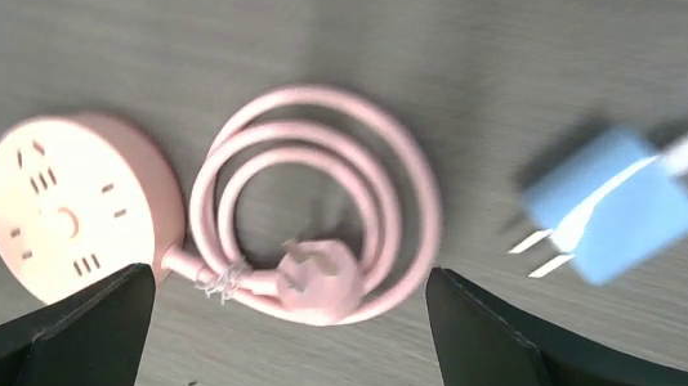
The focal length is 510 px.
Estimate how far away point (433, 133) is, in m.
0.209
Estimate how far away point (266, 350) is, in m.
0.264
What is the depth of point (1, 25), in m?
0.257
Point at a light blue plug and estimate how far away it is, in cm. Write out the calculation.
Pixel: (611, 205)
Edge pixels: (574, 154), (649, 256)
Apparent span = √((649 - 574)² + (256 - 154)²) = 127 px
Physical span ≈ 4.4 cm
Distance = focal length · physical span / apparent span = 510 · 4.4 / 127 = 17.7 cm
